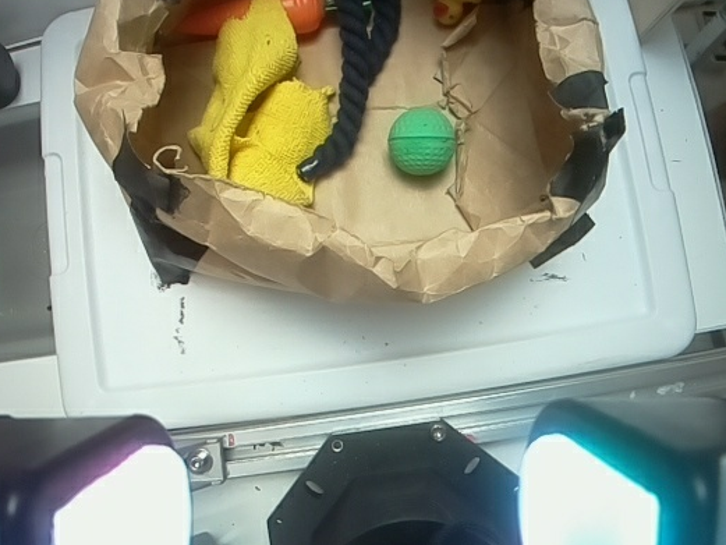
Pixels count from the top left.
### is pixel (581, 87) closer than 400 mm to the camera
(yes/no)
Yes

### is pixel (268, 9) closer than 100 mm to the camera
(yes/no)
No

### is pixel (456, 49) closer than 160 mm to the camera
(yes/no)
No

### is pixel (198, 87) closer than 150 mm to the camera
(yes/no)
No

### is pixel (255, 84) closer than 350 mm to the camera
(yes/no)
Yes

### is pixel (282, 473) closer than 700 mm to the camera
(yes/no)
Yes

